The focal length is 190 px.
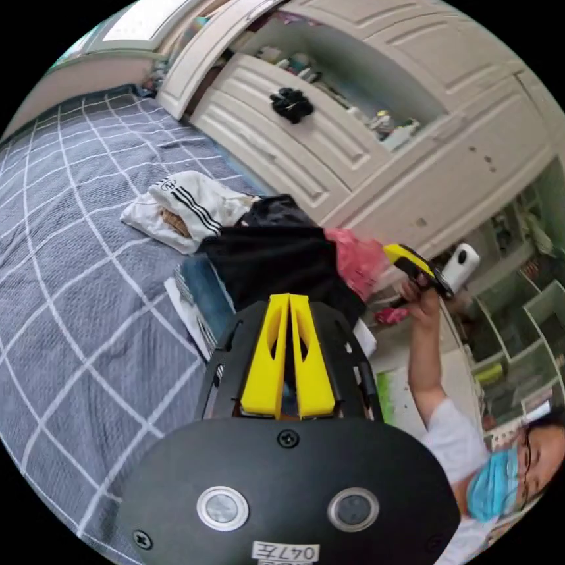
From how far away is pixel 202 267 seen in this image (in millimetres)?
326

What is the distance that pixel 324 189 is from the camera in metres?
0.89

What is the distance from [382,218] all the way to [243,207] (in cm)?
70.1

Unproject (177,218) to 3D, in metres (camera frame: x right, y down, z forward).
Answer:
(-0.320, -0.199, 0.498)

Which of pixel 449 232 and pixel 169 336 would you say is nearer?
pixel 169 336

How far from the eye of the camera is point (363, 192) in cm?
82.1

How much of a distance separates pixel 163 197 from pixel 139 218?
0.10 metres

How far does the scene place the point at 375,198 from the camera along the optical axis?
812 millimetres

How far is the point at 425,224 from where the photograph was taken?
77.1 cm

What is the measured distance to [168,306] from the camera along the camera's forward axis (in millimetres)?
430

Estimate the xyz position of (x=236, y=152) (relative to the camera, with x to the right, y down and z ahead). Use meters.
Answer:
(-0.271, -0.758, 0.916)

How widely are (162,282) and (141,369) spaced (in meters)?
0.23

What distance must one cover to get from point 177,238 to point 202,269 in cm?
27.0

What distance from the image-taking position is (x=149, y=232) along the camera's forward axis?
470 mm

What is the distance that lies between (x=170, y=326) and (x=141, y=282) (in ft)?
0.46

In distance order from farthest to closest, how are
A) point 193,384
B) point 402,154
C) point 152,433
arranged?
point 402,154 > point 193,384 > point 152,433

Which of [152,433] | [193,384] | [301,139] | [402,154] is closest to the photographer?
[152,433]

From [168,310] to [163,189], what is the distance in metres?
0.35

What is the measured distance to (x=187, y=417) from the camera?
317mm

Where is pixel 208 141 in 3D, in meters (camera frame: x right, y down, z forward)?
(-0.461, -0.871, 0.907)

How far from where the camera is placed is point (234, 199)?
632 mm

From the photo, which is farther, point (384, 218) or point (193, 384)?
point (384, 218)

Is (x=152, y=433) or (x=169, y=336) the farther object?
(x=169, y=336)
